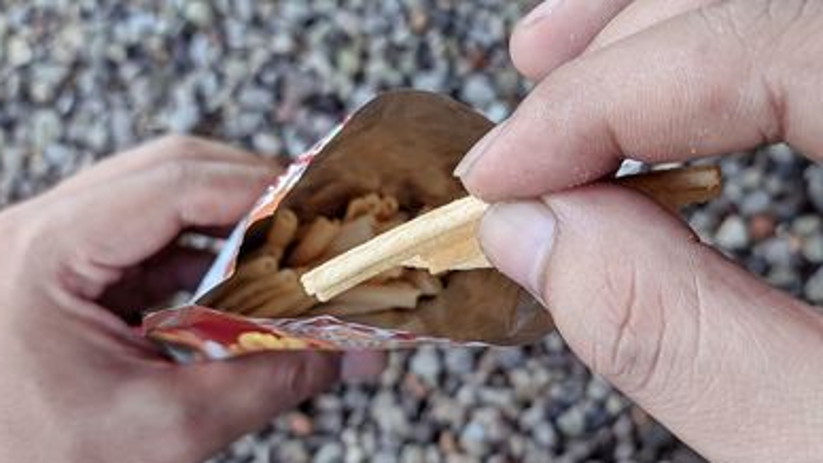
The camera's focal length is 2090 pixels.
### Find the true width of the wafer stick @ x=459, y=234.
1.1 cm.

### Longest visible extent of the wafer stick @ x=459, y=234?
7.0 cm.

